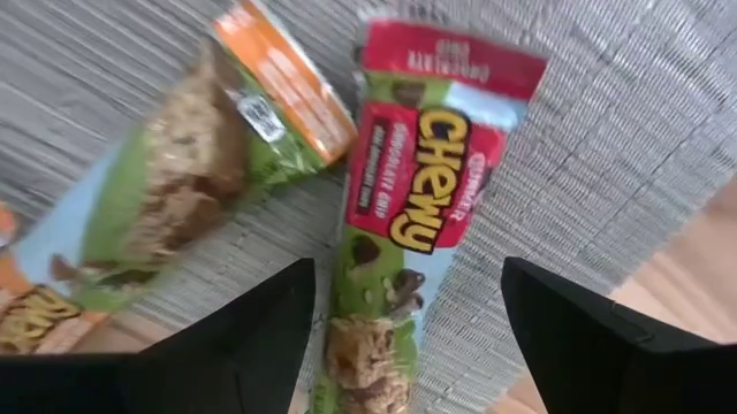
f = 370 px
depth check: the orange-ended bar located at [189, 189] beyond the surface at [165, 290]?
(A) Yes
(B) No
(B)
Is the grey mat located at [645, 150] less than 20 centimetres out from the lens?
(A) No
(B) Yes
(B)
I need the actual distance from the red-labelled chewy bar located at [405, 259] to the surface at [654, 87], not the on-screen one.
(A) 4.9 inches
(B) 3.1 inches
(B)
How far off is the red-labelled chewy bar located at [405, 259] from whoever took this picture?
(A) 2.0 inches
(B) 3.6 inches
(B)
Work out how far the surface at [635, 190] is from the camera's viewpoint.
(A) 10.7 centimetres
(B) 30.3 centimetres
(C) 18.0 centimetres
(A)
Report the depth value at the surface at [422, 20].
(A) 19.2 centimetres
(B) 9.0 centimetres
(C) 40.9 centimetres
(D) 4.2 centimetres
(B)
